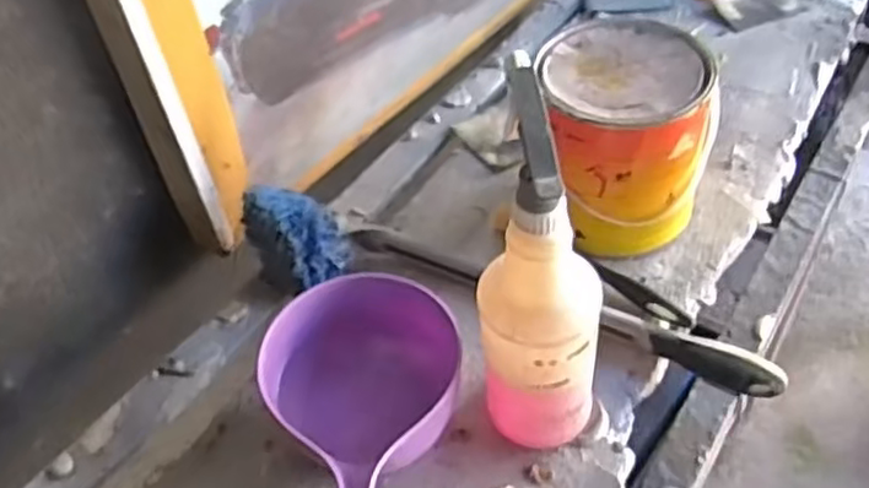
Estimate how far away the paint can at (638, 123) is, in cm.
75.1
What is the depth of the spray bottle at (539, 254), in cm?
54.4
